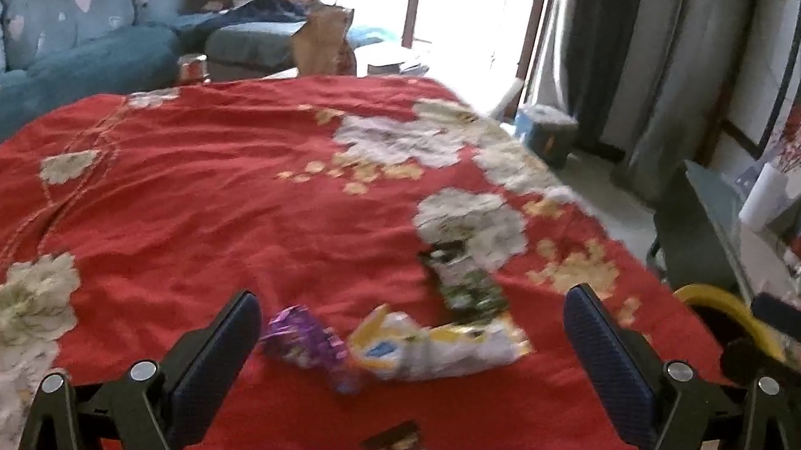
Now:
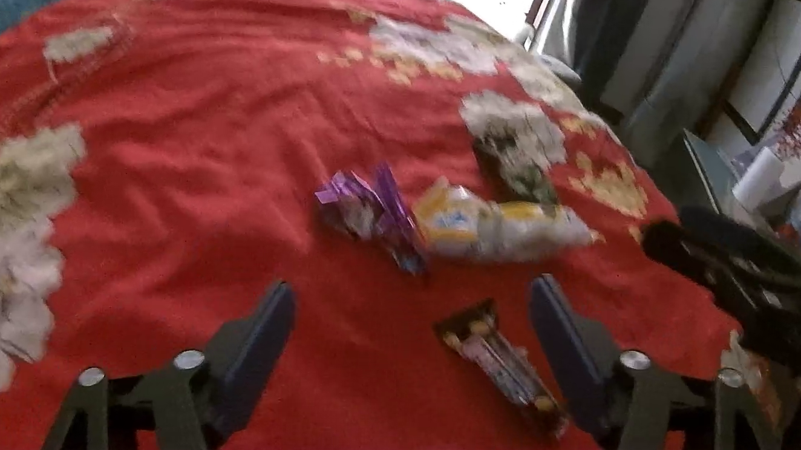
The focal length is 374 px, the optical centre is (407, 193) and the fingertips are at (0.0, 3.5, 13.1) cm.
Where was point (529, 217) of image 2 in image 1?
[456, 339]
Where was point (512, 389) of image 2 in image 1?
out of view
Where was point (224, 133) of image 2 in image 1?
[191, 266]
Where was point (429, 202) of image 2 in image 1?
[364, 331]
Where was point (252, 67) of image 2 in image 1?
[217, 193]
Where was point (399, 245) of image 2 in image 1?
[335, 371]
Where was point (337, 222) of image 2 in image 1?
[278, 355]
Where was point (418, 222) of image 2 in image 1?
[352, 350]
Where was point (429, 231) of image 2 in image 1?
[360, 359]
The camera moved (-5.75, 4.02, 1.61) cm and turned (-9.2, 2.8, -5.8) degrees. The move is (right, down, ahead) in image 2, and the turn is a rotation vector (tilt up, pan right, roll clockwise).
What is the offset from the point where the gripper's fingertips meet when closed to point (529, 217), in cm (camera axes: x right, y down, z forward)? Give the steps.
Same point in image 1: (456, 339)
Lens distortion: small
With the camera's turn undone = (456, 339) rotated by (9.2, -2.8, 5.8) degrees = (424, 276)
Parallax in x = 424 - 529 = -105 px
Pixels from centre = 424 - 407 = 17 px
Depth = (focal length · move right - pixels from centre · move ahead) / parallax = (374 · (-5.75) - 17 · 1.61) / (-105) = (-2150.5 - 27.37) / (-105) = -2177.87 / (-105) = 20.7 cm
Right of the camera ≈ 7.1 cm
Down from the camera ≈ 1.4 cm
Offset = (right, down, depth) - fingertips = (7.1, 1.4, 20.7) - (0.0, 3.5, 13.1) = (7.1, -2.1, 7.6) cm
Would the fingertips close on that exact spot? no
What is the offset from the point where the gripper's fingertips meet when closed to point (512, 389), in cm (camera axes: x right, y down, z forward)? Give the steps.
Same point in image 1: out of view, so can't triangulate
Estimated depth ≈ 14.7 cm
Right of the camera ≈ 4.7 cm
Down from the camera ≈ 8.8 cm
Offset = (right, down, depth) - fingertips = (4.7, 8.8, 14.7) - (0.0, 3.5, 13.1) = (4.7, 5.3, 1.6) cm
Would the fingertips close on that exact spot? no
